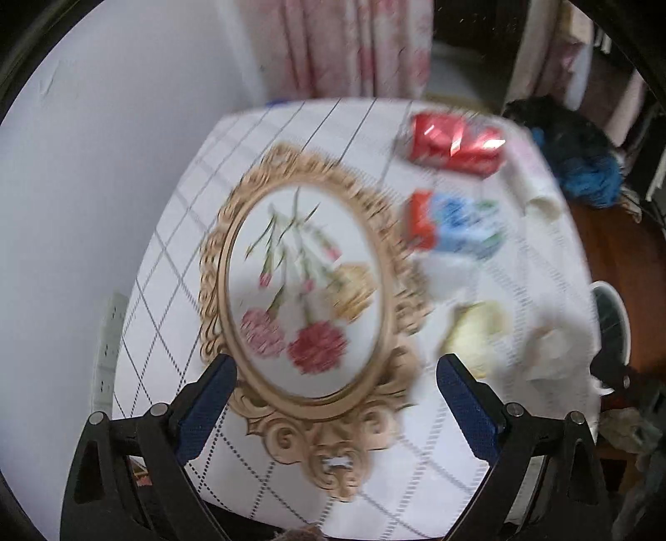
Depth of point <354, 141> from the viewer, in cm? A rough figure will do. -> 30 cm
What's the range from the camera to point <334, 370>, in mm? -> 197 mm
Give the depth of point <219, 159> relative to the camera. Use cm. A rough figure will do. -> 33 cm
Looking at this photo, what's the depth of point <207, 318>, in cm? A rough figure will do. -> 23 cm
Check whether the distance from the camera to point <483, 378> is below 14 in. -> yes
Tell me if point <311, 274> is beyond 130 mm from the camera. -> yes
